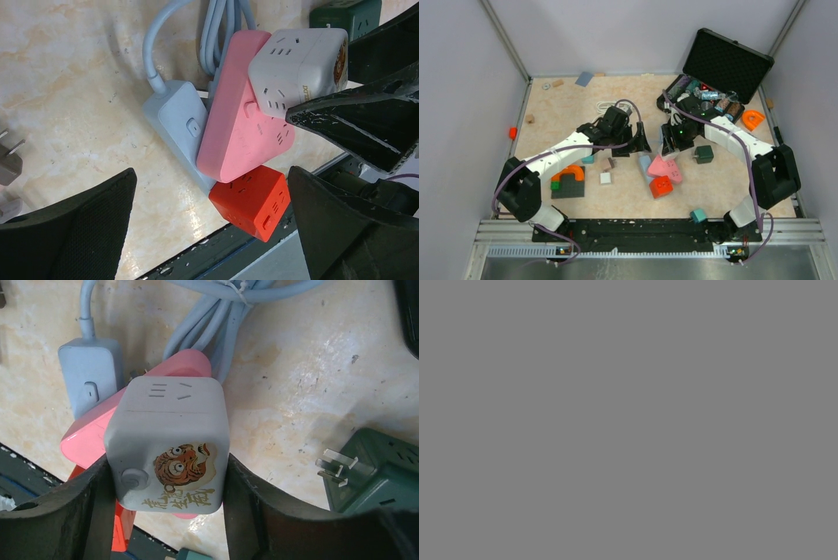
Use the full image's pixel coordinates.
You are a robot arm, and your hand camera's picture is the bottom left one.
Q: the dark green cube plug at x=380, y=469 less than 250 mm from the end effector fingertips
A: yes
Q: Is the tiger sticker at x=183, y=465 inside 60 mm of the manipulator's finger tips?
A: yes
